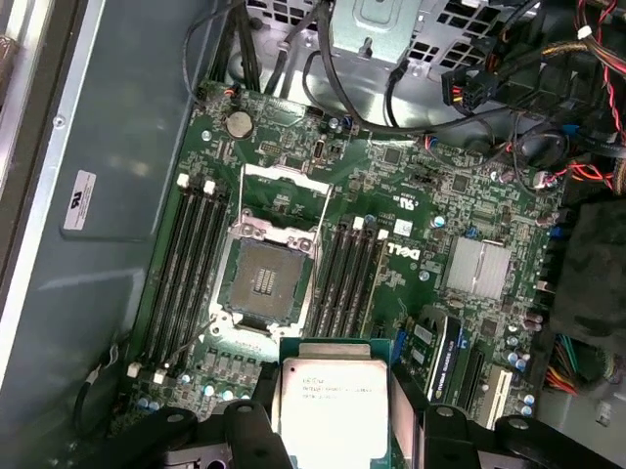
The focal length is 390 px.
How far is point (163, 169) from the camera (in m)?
0.287
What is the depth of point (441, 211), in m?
0.308
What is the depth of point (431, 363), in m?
0.236
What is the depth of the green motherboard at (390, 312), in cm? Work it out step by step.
Real size ≈ 30.8 cm
Opposite edges: (153, 255), (531, 347)
Apparent size = √((531 − 153)² + (347 − 255)²) = 389 px
Distance = focal length × real size / apparent size = 390 × 30.8 / 389 = 30.9 cm
